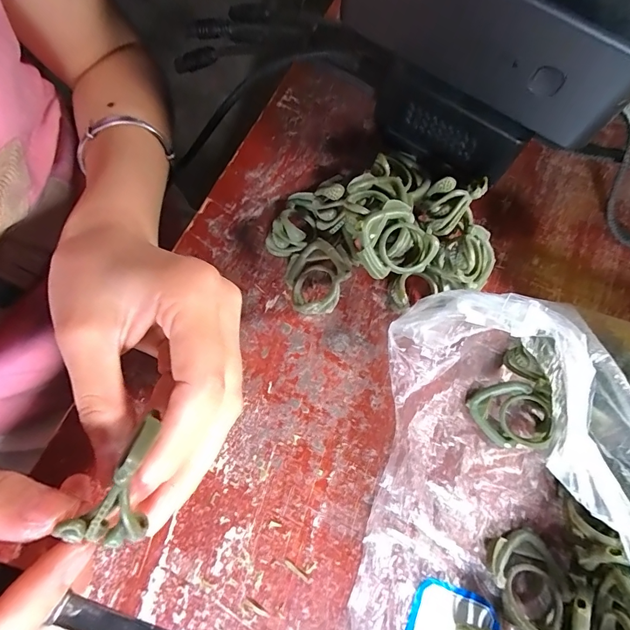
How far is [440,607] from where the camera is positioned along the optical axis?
171 millimetres

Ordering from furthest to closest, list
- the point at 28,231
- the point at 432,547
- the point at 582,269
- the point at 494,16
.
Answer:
1. the point at 28,231
2. the point at 582,269
3. the point at 432,547
4. the point at 494,16

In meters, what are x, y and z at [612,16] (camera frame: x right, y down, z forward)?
(0.100, -0.100, 0.128)

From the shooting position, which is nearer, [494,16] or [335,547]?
[494,16]

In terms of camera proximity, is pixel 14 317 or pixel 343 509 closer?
pixel 343 509

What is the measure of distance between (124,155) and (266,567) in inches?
8.82

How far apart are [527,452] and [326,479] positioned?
97 mm

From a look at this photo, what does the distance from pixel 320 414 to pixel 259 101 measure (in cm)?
117.1

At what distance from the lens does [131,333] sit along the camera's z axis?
14.4cm

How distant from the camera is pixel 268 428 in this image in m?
0.19

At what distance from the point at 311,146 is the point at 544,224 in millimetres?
140

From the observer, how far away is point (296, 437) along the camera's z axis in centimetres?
18.8

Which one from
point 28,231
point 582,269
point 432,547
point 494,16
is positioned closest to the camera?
point 494,16

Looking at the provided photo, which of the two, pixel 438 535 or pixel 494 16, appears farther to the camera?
pixel 438 535

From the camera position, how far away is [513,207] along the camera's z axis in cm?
22.2

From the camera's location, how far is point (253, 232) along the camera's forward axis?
0.702 ft

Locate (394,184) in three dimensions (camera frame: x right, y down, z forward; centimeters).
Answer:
(4.0, -6.7, 19.5)

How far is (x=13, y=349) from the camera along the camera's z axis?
266 mm

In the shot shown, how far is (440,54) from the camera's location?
16.7 centimetres

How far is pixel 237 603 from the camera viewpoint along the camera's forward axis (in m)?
0.17

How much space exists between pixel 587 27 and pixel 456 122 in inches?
2.38

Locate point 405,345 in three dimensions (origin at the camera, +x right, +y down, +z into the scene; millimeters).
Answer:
(45, 15, 190)

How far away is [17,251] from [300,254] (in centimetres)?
18.4
